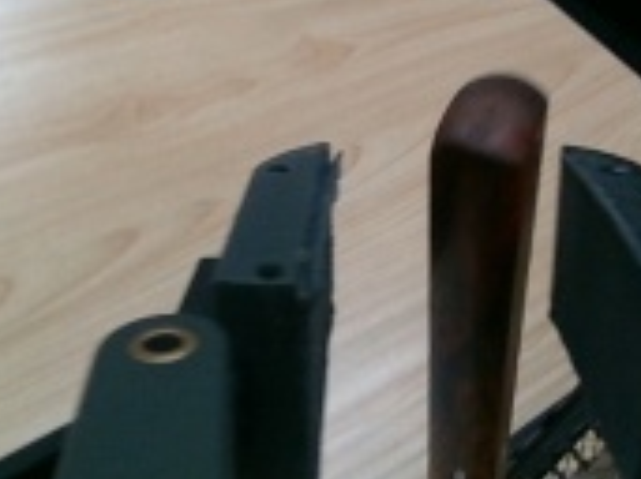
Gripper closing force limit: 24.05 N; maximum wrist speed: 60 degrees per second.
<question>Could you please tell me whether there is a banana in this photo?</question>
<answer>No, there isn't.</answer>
<question>Please tell me the depth of the dark wooden handle at (481, 282) as seen from the camera. Roughly is fine. Don't use digits.</question>
<answer>nine centimetres</answer>
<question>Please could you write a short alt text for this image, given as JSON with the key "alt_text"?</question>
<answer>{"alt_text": "Dark brown rounded object between black gripper fingers over a pale wood-grain surface"}</answer>
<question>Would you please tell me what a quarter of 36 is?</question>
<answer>It is 9.</answer>
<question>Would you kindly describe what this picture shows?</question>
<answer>A slightly blurry close-up shows a dark brown, round-ended piece standing between dark gripper parts, with a light wood-grain surface behind them.</answer>
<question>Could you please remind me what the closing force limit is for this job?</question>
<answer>The closing force limit is 24.05 N.</answer>
